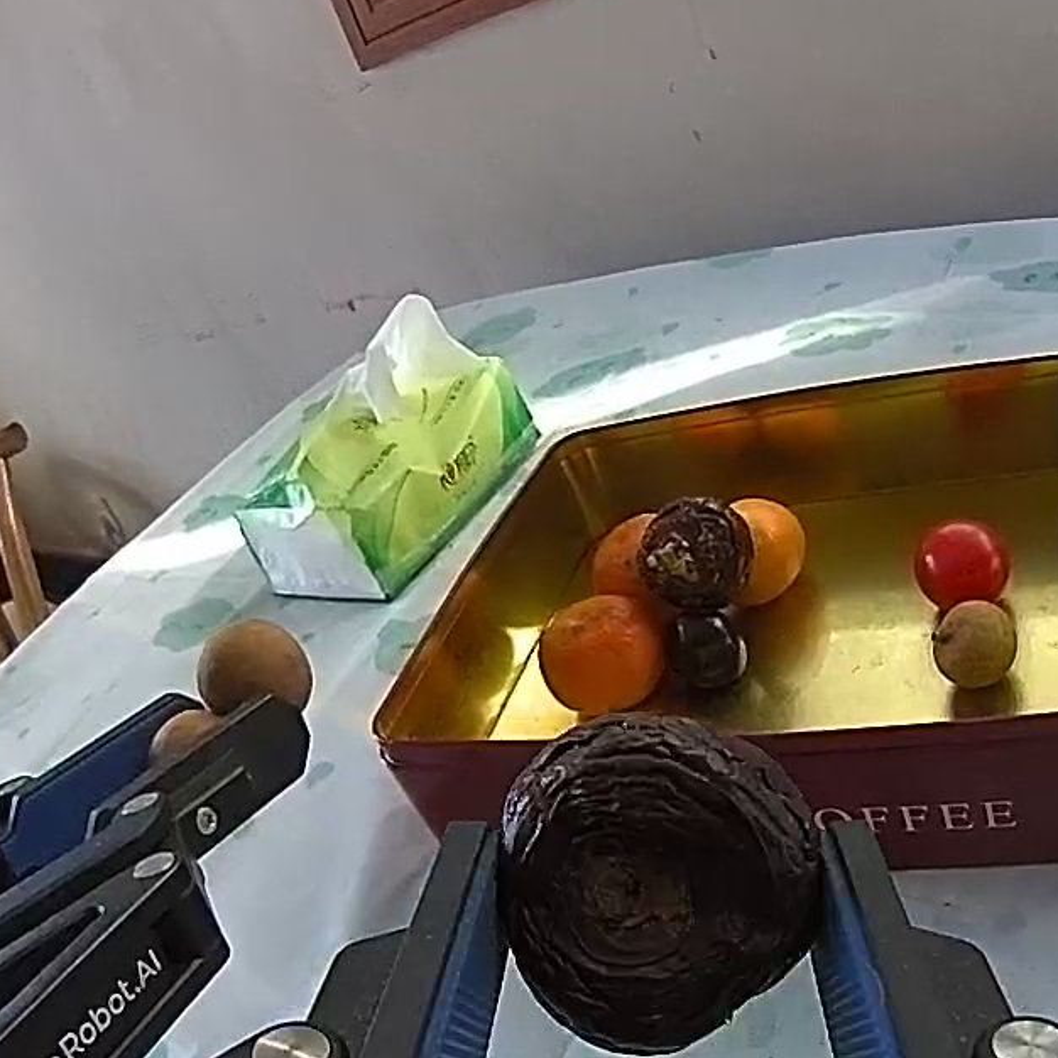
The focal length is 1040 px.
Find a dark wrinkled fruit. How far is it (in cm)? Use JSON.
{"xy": [659, 905], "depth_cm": 10.7}
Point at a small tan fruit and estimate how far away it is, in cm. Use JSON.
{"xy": [977, 643], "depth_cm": 28.6}
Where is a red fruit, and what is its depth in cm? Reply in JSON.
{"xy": [960, 558], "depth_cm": 31.2}
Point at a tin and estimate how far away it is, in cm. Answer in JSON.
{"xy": [1003, 817], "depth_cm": 23.4}
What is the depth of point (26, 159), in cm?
132.7
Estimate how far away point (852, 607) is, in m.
0.349
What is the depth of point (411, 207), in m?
0.997
